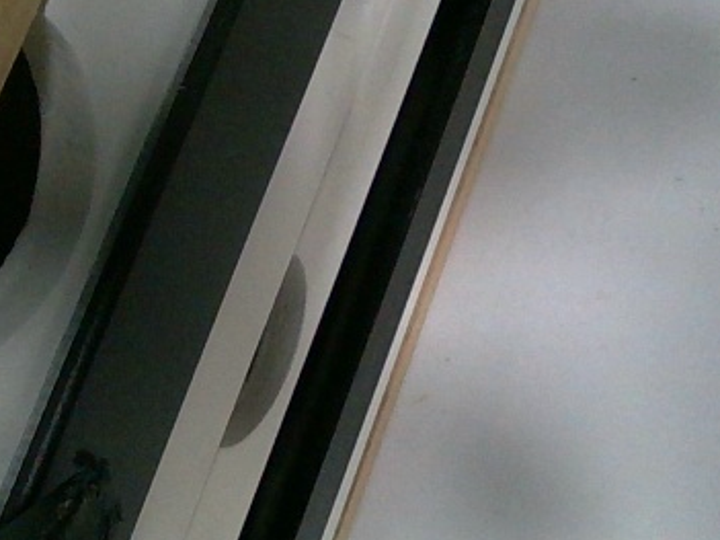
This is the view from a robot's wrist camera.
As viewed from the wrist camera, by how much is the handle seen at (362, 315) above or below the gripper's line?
0.6 centimeters up
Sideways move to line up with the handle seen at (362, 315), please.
0.8 centimeters left
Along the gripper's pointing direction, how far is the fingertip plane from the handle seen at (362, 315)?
about 2.9 centimeters
